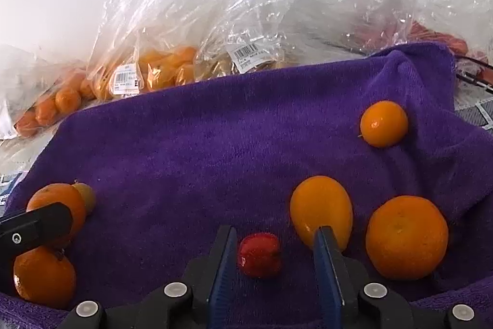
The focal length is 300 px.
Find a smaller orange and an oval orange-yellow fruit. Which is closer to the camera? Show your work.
Smaller orange: pixel (383, 124), depth ≈ 18.7 cm
Oval orange-yellow fruit: pixel (321, 212), depth ≈ 13.9 cm
Depths: 13.9 < 18.7
Closer to the camera: oval orange-yellow fruit
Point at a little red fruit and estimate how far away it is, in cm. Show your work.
Location: (259, 255)
Edge pixels: (259, 232), (259, 278)
Apparent span = 278 − 232 = 46 px
Real span ≈ 2.2 cm
Depth = focal length × real span / apparent span = 300 × 2.2 / 46 = 14.3 cm
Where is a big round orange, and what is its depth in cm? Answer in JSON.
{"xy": [407, 238], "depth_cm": 11.6}
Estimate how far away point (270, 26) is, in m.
0.260
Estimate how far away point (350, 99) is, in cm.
23.9
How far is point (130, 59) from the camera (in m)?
0.320
